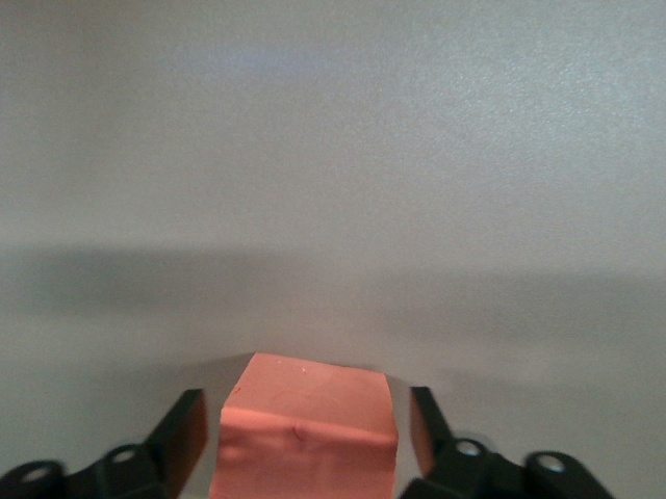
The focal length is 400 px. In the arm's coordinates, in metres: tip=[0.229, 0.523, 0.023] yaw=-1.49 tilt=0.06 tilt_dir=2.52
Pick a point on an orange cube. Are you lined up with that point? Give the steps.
Orange cube: pixel (310, 417)
Spot straight below the gripper: (309, 397)
Error right in the picture: about 0.002 m
Error up in the picture: about 0.006 m (as if seen from straight overhead; perspective puts the point's pixel below the landing spot)
Picture right, in the arm's axes = (cos(yaw), sin(yaw)) = (cos(-1.49), sin(-1.49)) = (0.081, -0.997)
Picture up, in the arm's axes = (-sin(yaw), cos(yaw)) = (0.997, 0.081)
Move = error right * picture right + error up * picture up = 0.002 * (0.081, -0.997) + 0.006 * (0.997, 0.081) = (0.006, -0.002) m
Goal = tip + move = (0.229, 0.523) + (0.006, -0.002) = (0.235, 0.521) m
Distance to move = sqrt(0.006^2 + (-0.002)^2) = 0.006 m
Lined up (within 0.02 m)? 0.006 < 0.02, so yes
